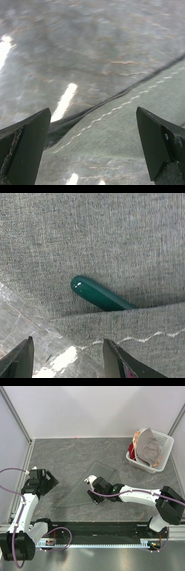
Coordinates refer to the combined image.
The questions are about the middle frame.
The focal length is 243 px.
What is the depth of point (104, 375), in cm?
20.9
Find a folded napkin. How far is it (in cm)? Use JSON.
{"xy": [153, 224], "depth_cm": 18.0}
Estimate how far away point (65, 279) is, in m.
0.195
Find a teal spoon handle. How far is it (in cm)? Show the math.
Position in the image: (100, 294)
Edges: (97, 306), (108, 289)
Size in the image = sqrt((108 - 97)**2 + (306 - 289)**2) = 20 px
Actual size ~ 1.6 cm
Depth = focal length * actual size / size in the image = 243 * 1.6 / 20 = 19.4 cm
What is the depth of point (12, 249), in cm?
19.4
